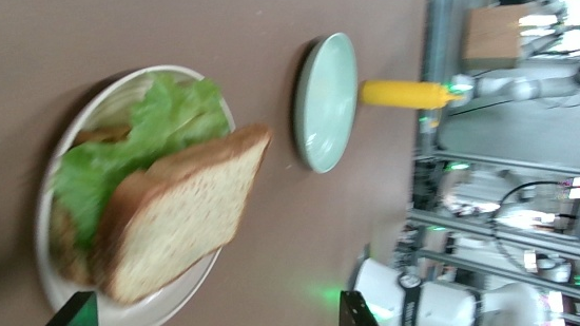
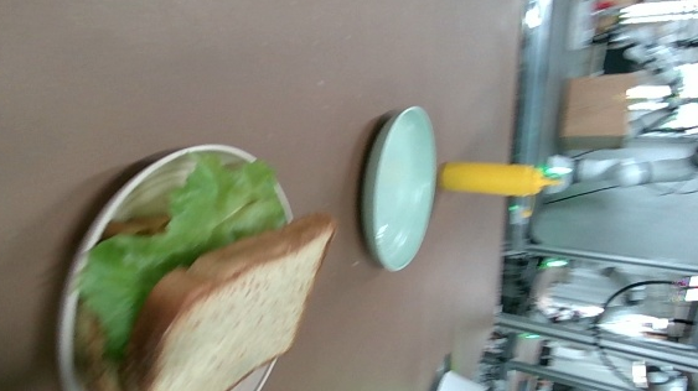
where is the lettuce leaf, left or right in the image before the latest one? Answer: left
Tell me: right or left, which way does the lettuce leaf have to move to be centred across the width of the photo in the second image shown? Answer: right
